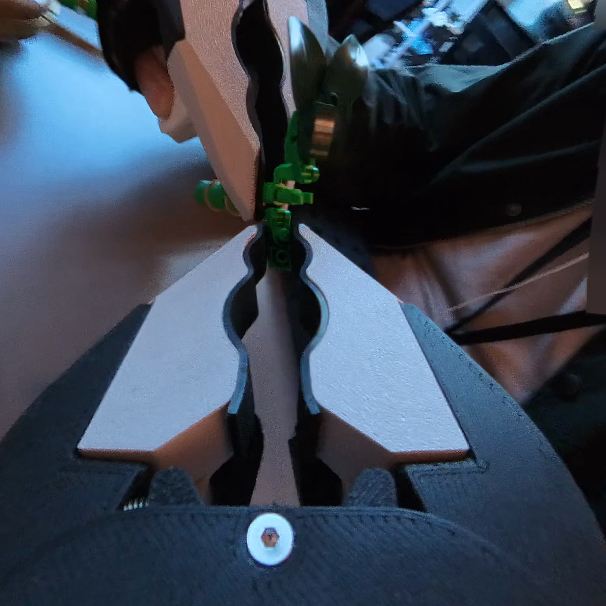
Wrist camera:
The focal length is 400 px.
Operator: Estimate the distance that separates the green lego stem at x=285, y=186 and point x=289, y=29. [m]
Robot: 0.051 m
Operator: Distance between point x=338, y=290 and point x=225, y=59 please
[m]
Robot: 0.096 m
Operator: Where along the depth axis is the green lego stem at x=285, y=186, counting from the camera in m?
Robot: 0.140 m
Operator: What's farther from the viewpoint: point x=289, y=29 or point x=261, y=361?
Robot: point x=261, y=361
Operator: Figure out the depth difference between point x=58, y=226 and the closer point x=225, y=59
[m]
Robot: 0.066 m
Operator: From the camera, how far is point x=146, y=43 in m?
Robot: 0.143 m
Operator: How far does point x=542, y=474 lie from the point of view of this shot in m?
Robot: 0.066 m
